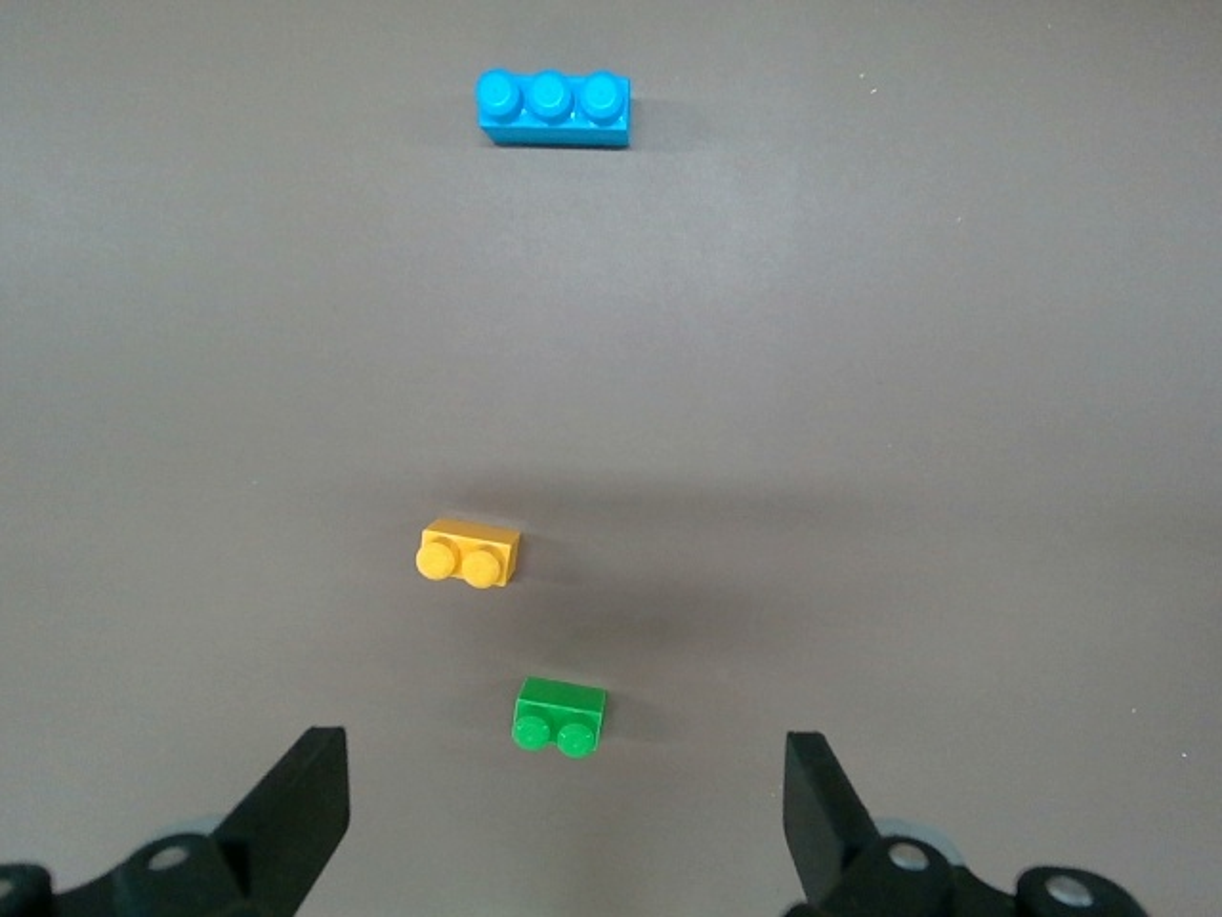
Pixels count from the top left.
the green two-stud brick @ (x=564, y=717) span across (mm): 63
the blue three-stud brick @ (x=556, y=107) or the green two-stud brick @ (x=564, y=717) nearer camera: blue three-stud brick
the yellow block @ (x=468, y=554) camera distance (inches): 19.9
